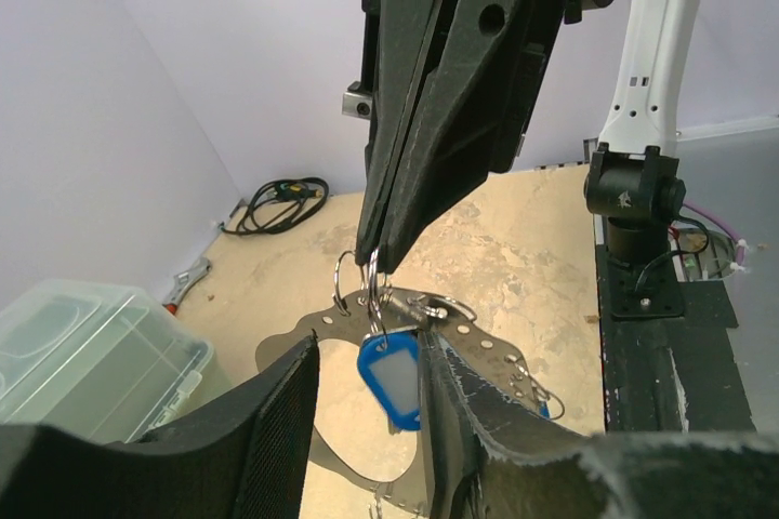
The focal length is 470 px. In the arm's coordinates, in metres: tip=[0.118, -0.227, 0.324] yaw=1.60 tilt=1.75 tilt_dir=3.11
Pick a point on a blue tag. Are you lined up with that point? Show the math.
Blue tag: pixel (386, 361)
Going straight down, the gripper lands at: (381, 354)
Gap right in the image ≈ 0.001 m
Gap up in the image ≈ -0.001 m
Image right, in the arm's axes = (cos(yaw), sin(yaw)) = (cos(1.60), sin(1.60)) = (-0.029, 1.000)
Image up, in the arm's axes = (-sin(yaw), cos(yaw)) = (-1.000, -0.029)
Move = gap right · image right + gap up · image up = 0.001 · (-0.029, 1.000) + (-0.001) · (-1.000, -0.029) = (0.001, 0.001) m
Goal = tip + move = (0.118, -0.227) + (0.001, 0.001) = (0.119, -0.226) m
Length of the move = √(0.001² + 0.001²) = 0.001 m
Lined up (within 0.02 m)? 0.001 < 0.02, so yes
